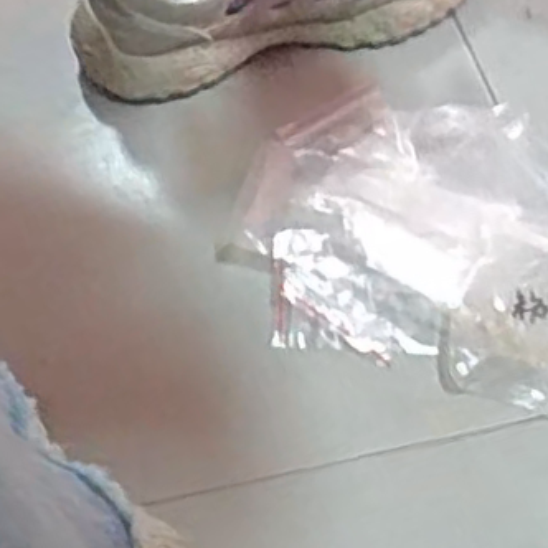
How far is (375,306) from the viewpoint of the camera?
19.08 inches

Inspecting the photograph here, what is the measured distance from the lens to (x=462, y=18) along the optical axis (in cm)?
60.4

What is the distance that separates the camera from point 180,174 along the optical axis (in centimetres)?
53.9

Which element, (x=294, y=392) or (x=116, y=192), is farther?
(x=116, y=192)

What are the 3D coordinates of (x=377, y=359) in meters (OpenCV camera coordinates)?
(0.051, 0.042, 0.482)

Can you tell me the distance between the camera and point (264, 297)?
49.9 centimetres

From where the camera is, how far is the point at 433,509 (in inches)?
17.79

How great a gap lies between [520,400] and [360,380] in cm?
7.6

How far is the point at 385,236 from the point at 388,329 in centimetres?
4.7

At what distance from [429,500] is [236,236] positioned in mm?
166

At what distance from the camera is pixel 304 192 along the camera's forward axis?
51.5 centimetres

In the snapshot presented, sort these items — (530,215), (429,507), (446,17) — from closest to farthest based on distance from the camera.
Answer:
(429,507), (530,215), (446,17)

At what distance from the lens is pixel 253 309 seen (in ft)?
1.642

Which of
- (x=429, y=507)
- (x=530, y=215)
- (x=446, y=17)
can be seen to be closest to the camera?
(x=429, y=507)

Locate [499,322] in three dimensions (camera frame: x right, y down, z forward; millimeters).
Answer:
(110, 24, 483)

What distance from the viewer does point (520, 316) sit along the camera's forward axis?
48.8 centimetres

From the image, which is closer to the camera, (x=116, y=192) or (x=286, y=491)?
(x=286, y=491)

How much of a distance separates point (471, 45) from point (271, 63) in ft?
0.414

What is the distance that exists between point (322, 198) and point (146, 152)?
0.109 metres

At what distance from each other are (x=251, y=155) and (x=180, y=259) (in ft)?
0.222

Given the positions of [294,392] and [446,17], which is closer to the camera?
[294,392]

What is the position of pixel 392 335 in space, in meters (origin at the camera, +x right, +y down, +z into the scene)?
(0.058, 0.031, 0.484)

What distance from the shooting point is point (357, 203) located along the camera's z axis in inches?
19.71
